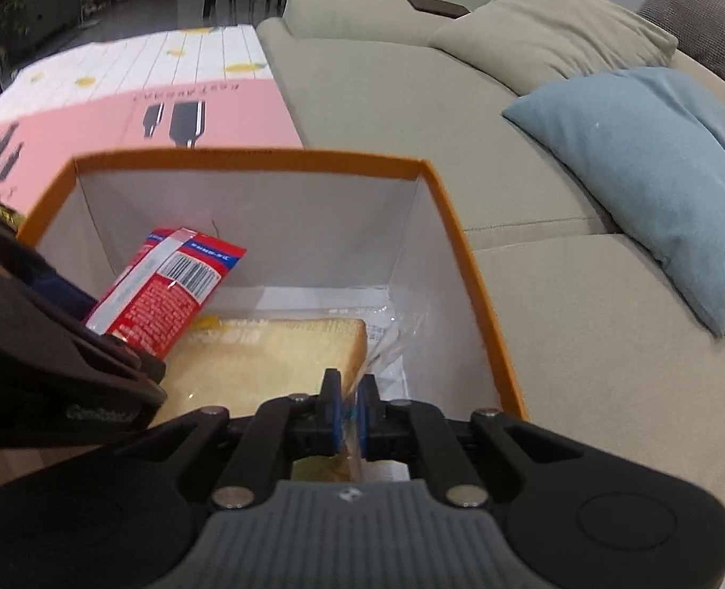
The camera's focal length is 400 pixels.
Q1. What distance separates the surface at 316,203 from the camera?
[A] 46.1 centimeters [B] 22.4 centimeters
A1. B

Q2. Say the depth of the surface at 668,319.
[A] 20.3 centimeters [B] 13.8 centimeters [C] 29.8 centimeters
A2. C

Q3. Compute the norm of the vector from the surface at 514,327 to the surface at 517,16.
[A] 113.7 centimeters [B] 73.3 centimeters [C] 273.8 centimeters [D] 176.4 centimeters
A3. B

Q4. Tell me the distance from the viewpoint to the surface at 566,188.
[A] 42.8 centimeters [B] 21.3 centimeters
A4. A

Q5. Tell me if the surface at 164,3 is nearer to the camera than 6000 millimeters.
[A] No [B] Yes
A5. B

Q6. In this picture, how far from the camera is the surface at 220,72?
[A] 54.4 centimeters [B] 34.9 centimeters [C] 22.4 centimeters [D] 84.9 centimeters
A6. A

